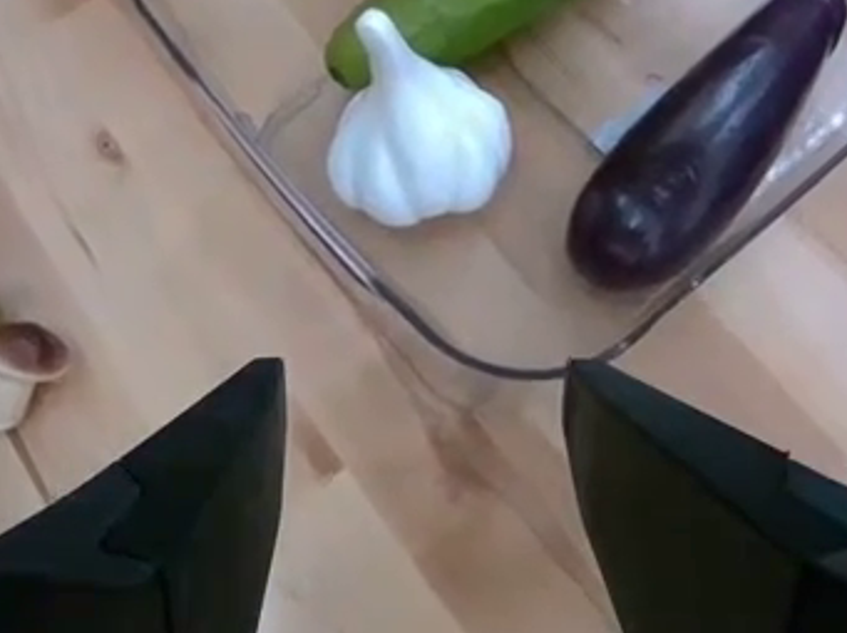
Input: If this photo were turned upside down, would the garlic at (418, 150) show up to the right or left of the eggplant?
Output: right
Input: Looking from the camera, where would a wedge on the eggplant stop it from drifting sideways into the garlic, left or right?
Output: left
